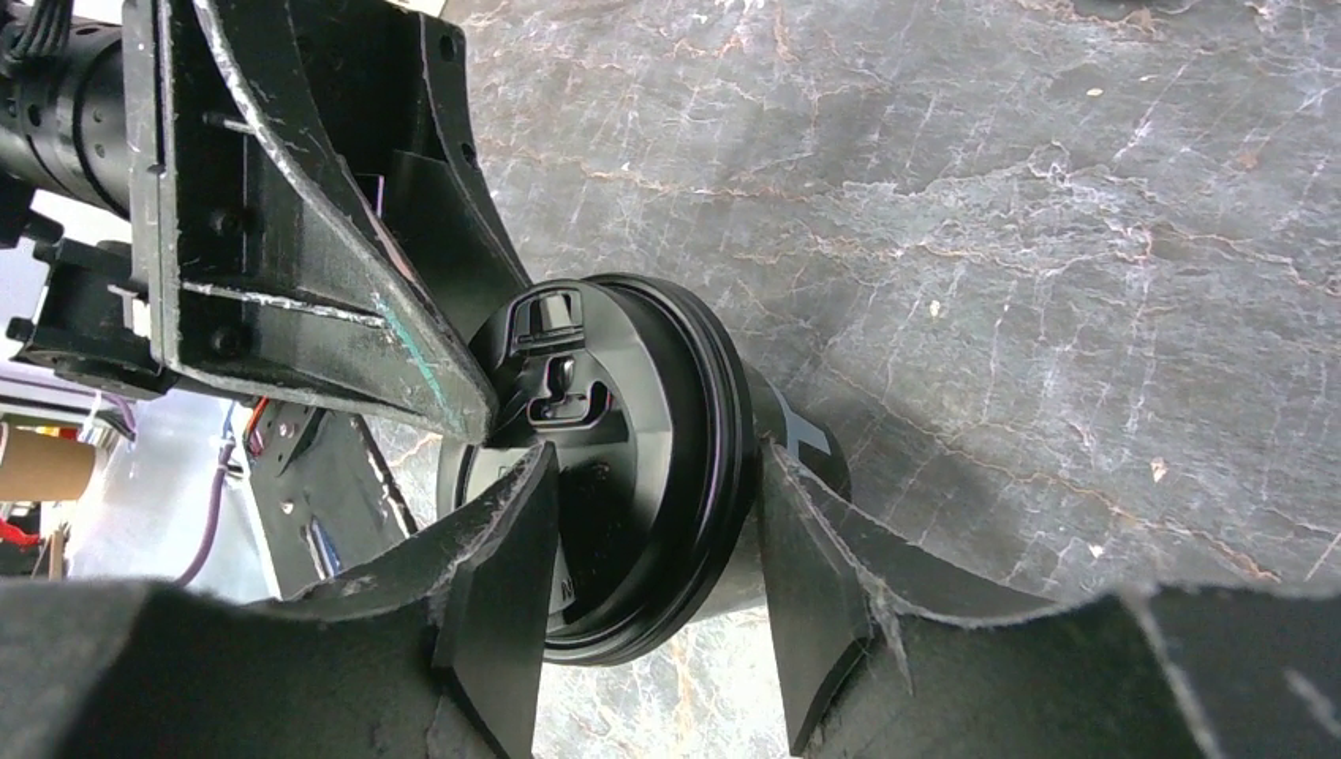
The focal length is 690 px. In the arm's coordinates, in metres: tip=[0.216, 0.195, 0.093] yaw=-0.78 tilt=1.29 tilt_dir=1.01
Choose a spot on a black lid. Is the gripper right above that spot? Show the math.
Black lid: at (612, 367)
Going straight down, the gripper lands at: (659, 458)
Offset right in the picture ≈ 0.004 m
Offset up in the picture ≈ 0.015 m
Picture right, in the arm's axes = (cos(yaw), sin(yaw)) = (cos(-0.78), sin(-0.78)) = (0.711, -0.703)
Picture up, in the arm's axes = (-sin(yaw), cos(yaw)) = (0.703, 0.711)
Move = offset right × picture right + offset up × picture up = 0.004 × (0.711, -0.703) + 0.015 × (0.703, 0.711) = (0.013, 0.008) m
New position = tip + move = (0.216, 0.195) + (0.013, 0.008) = (0.229, 0.203) m
Length of the move = √(0.013² + 0.008²) = 0.015 m
Lined up (within 0.02 m)? 0.015 < 0.02, so yes
